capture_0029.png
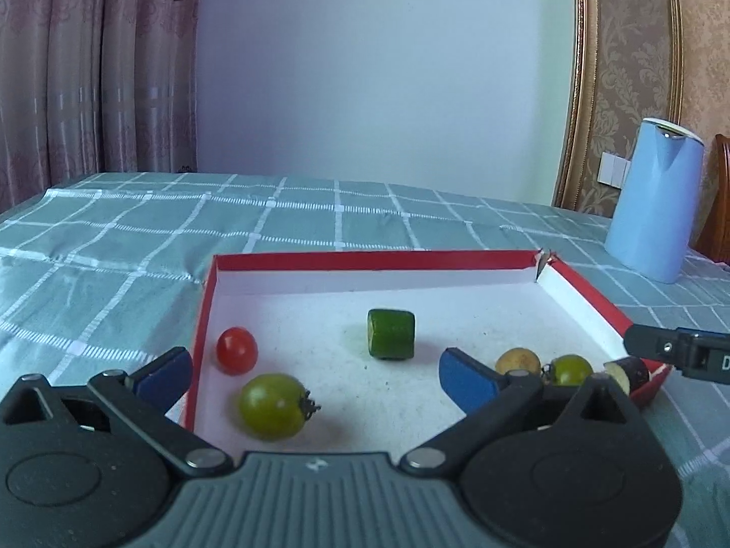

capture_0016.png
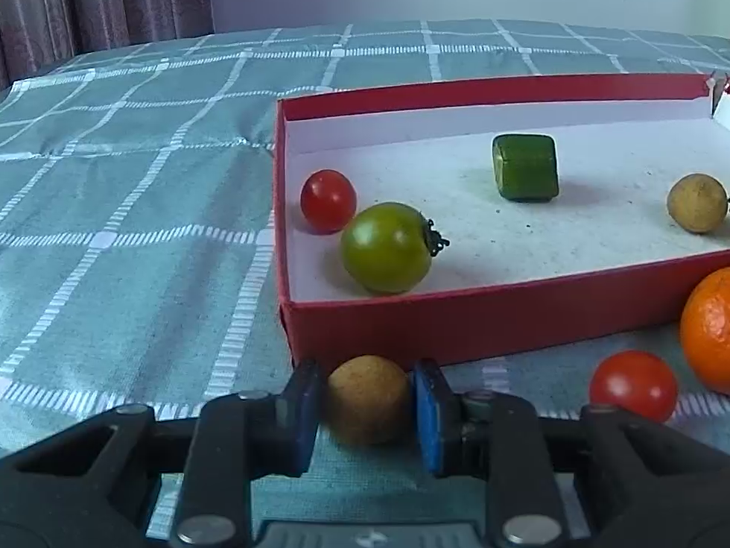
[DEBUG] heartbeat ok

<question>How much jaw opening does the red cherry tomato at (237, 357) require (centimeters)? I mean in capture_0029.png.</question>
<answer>2.6 cm</answer>
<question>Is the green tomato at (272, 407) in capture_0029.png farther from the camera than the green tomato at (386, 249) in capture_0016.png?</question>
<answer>No</answer>
